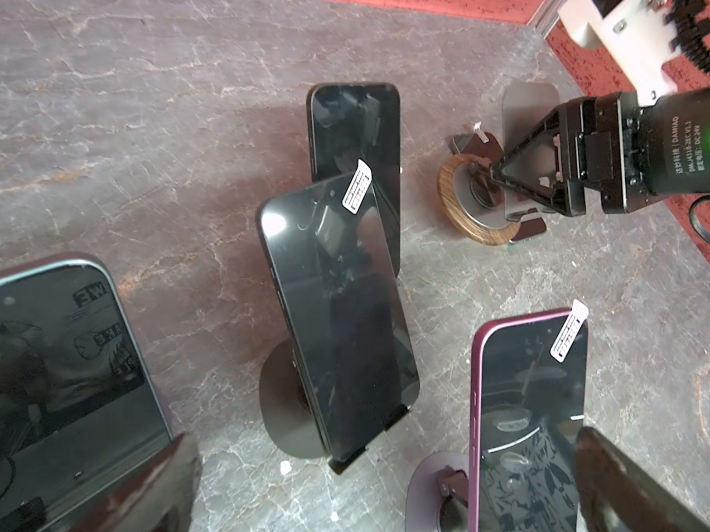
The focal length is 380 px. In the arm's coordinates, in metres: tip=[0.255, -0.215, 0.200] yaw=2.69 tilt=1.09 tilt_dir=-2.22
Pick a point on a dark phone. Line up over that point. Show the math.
Dark phone: pixel (325, 244)
Going straight down, the gripper lands at: (279, 487)
Error right in the image ~ -0.007 m (measured in the arm's xy plane; from this camera angle, the point appears right of the landing spot)
Error up in the image ~ 0.099 m
Image right, in the arm's axes = (cos(yaw), sin(yaw)) = (cos(2.69), sin(2.69)) = (-0.900, 0.436)
Image up, in the arm's axes = (-sin(yaw), cos(yaw)) = (-0.436, -0.900)
Move = error right * image right + error up * image up = -0.007 * (-0.900, 0.436) + 0.099 * (-0.436, -0.900) = (-0.037, -0.092) m
Goal = tip + move = (0.255, -0.215) + (-0.037, -0.092) = (0.218, -0.307) m
Distance to move = sqrt((-0.037)**2 + (-0.092)**2) = 0.099 m
Lined up already (within 0.02 m)? 0.099 >= 0.02, so no
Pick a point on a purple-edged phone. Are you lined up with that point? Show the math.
Purple-edged phone: pixel (530, 351)
Going straight down, the gripper lands at: (279, 487)
Error right in the image ~ 0.095 m
Error up in the image ~ 0.048 m
Image right, in the arm's axes = (cos(yaw), sin(yaw)) = (cos(2.69), sin(2.69)) = (-0.900, 0.436)
Image up, in the arm's axes = (-sin(yaw), cos(yaw)) = (-0.436, -0.900)
Move = error right * image right + error up * image up = 0.095 * (-0.900, 0.436) + 0.048 * (-0.436, -0.900) = (-0.106, -0.002) m
Goal = tip + move = (0.255, -0.215) + (-0.106, -0.002) = (0.149, -0.217) m
Distance to move = sqrt((-0.106)**2 + (-0.002)**2) = 0.106 m
Lined up (within 0.02 m)? 0.106 >= 0.02, so no
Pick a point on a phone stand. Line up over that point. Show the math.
Phone stand: pixel (436, 499)
Going straight down, the gripper lands at: (279, 487)
Error right in the image ~ 0.114 m
Error up in the image ~ -0.007 m
Image right, in the arm's axes = (cos(yaw), sin(yaw)) = (cos(2.69), sin(2.69)) = (-0.900, 0.436)
Image up, in the arm's axes = (-sin(yaw), cos(yaw)) = (-0.436, -0.900)
Move = error right * image right + error up * image up = 0.114 * (-0.900, 0.436) + (-0.007) * (-0.436, -0.900) = (-0.100, 0.056) m
Goal = tip + move = (0.255, -0.215) + (-0.100, 0.056) = (0.155, -0.159) m
Distance to move = sqrt((-0.100)**2 + 0.056**2) = 0.115 m
Lined up already (within 0.02 m)? 0.115 >= 0.02, so no
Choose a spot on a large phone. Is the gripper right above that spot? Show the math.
Large phone: pixel (5, 400)
Going straight down, the gripper lands at: (279, 487)
Error right in the image ~ -0.114 m
Error up in the image ~ 0.020 m
Image right, in the arm's axes = (cos(yaw), sin(yaw)) = (cos(2.69), sin(2.69)) = (-0.900, 0.436)
Image up, in the arm's axes = (-sin(yaw), cos(yaw)) = (-0.436, -0.900)
Move = error right * image right + error up * image up = -0.114 * (-0.900, 0.436) + 0.020 * (-0.436, -0.900) = (0.094, -0.068) m
Goal = tip + move = (0.255, -0.215) + (0.094, -0.068) = (0.349, -0.283) m
Distance to move = sqrt(0.094**2 + (-0.068)**2) = 0.116 m
Lined up (within 0.02 m)? 0.116 >= 0.02, so no
